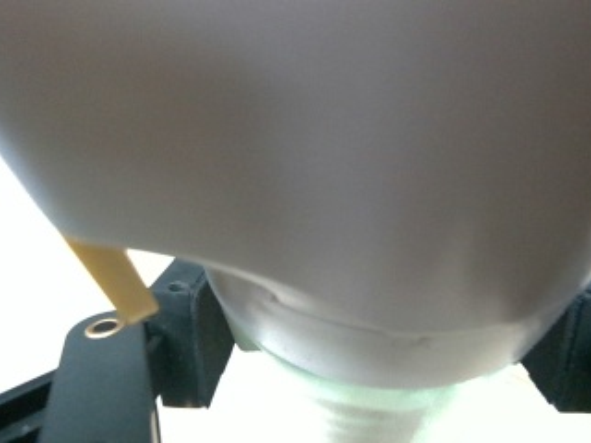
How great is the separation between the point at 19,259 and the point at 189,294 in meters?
0.254

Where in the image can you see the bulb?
(337, 167)

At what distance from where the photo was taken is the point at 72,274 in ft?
0.847

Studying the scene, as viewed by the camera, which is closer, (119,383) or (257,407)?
(119,383)

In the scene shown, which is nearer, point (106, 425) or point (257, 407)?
point (106, 425)

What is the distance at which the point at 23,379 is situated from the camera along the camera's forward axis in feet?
0.686

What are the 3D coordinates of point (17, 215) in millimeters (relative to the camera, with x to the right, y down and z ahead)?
(-197, -5, 303)

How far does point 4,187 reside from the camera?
327mm

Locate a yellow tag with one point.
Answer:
(109, 275)

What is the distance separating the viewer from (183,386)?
74 mm

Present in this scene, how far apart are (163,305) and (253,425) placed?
137 millimetres

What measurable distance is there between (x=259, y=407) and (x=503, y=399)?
115 millimetres

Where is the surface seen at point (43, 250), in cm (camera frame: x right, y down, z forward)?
(-16.4, 1.9, 27.6)

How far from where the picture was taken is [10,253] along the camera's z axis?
0.274 meters

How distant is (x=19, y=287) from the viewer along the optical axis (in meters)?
0.253

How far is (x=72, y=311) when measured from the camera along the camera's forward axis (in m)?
0.238

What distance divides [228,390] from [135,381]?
0.496ft

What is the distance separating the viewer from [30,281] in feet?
0.839
